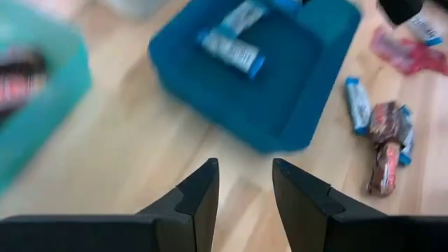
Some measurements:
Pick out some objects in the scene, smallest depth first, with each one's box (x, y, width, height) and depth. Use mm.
- brown wrapped candy: [0, 74, 46, 50], 204 mm
- teal plastic bin: [0, 0, 91, 195], 211 mm
- brown wrapped candy: [0, 47, 46, 28], 215 mm
- brown wrapped candy: [368, 142, 32, 55], 288 mm
- blue and white candy bar: [197, 29, 68, 50], 291 mm
- brown wrapped candy: [370, 102, 30, 42], 302 mm
- blue plastic bin: [149, 0, 211, 153], 307 mm
- blue and white candy bar: [219, 0, 50, 38], 323 mm
- blue and white candy bar: [399, 105, 15, 61], 330 mm
- blue and white candy bar: [345, 77, 27, 59], 333 mm

